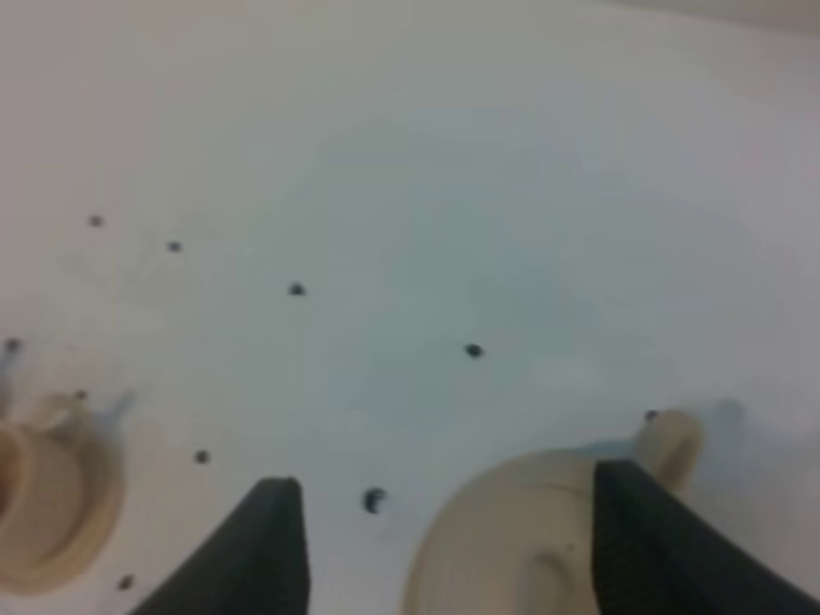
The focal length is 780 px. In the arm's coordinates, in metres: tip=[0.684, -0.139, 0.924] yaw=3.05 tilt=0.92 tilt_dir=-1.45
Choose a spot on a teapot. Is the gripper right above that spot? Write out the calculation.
Teapot: at (513, 550)
Where the gripper would land: (512, 600)
Offset right in the image ≈ 0.001 m
Offset up in the image ≈ 0.013 m
Image right, in the arm's axes = (cos(yaw), sin(yaw)) = (cos(3.05), sin(3.05)) = (-0.996, 0.091)
Image up, in the arm's axes = (-sin(yaw), cos(yaw)) = (-0.091, -0.996)
Move = offset right × image right + offset up × image up = 0.001 × (-0.996, 0.091) + 0.013 × (-0.091, -0.996) = (-0.002, -0.013) m
Goal = tip + move = (0.684, -0.139) + (-0.002, -0.013) = (0.682, -0.152) m
Distance to move = √((-0.002)² + (-0.013)²) = 0.013 m
Lined up (within 0.02 m)? 0.013 < 0.02, so yes
